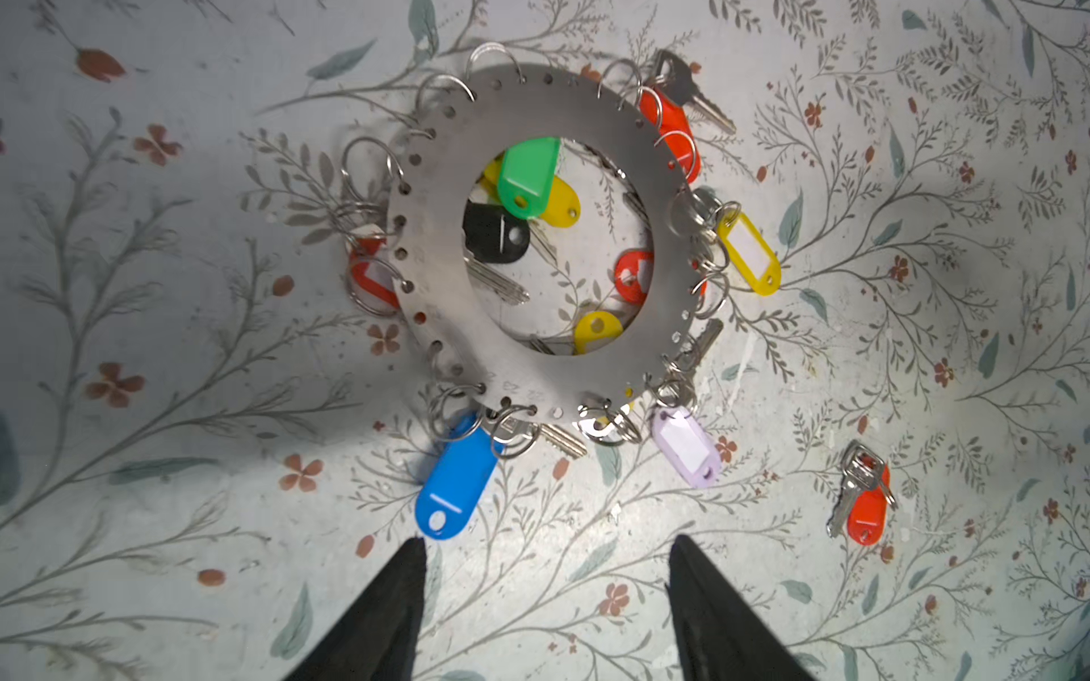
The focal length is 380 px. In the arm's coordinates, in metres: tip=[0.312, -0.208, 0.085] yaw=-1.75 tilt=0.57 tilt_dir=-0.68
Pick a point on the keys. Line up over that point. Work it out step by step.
Keys: pixel (862, 498)
Where the gripper would land: (493, 476)
Offset right in the image: about 0.218 m
Offset up in the image: about -0.033 m
Image right, in the arm's axes = (cos(yaw), sin(yaw)) = (cos(-1.75), sin(-1.75)) = (-0.178, -0.984)
Image up, in the arm's axes = (-sin(yaw), cos(yaw)) = (0.984, -0.178)
Move = offset right * image right + offset up * image up = 0.218 * (-0.178, -0.984) + (-0.033) * (0.984, -0.178) = (-0.071, -0.209) m
Target = tip + move = (0.312, -0.208) + (-0.071, -0.209) = (0.241, -0.417) m
Length of the move = sqrt((-0.071)^2 + (-0.209)^2) = 0.221 m
Lined up to begin with (within 0.02 m)? 0.221 >= 0.02, so no
